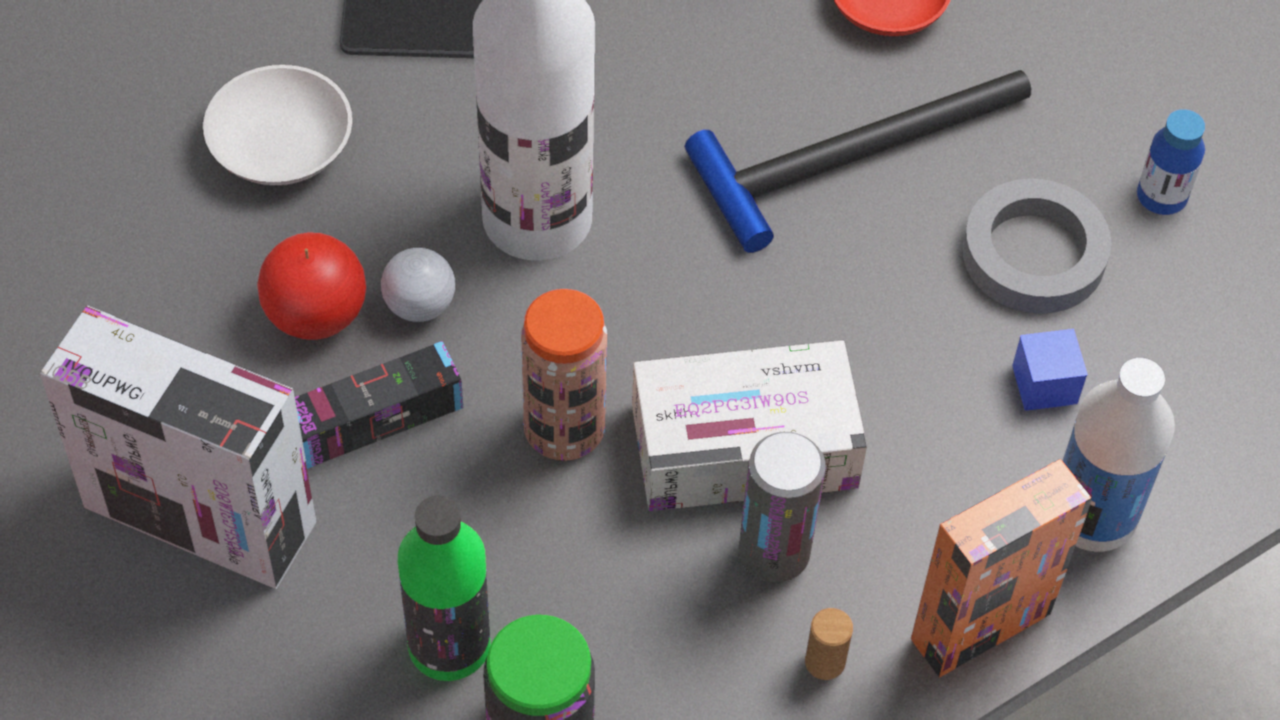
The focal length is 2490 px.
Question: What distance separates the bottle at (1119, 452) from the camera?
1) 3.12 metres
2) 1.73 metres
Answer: 2) 1.73 metres

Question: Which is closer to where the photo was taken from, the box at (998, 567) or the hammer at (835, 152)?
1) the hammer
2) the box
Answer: 2) the box

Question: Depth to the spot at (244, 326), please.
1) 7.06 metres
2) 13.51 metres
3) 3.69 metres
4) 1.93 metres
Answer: 4) 1.93 metres

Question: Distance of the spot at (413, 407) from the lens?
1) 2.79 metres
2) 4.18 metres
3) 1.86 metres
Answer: 3) 1.86 metres

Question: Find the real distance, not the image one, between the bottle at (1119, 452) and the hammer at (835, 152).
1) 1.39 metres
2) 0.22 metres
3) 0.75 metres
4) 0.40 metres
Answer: 4) 0.40 metres

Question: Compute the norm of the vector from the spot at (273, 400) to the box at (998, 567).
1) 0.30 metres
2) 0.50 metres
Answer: 2) 0.50 metres

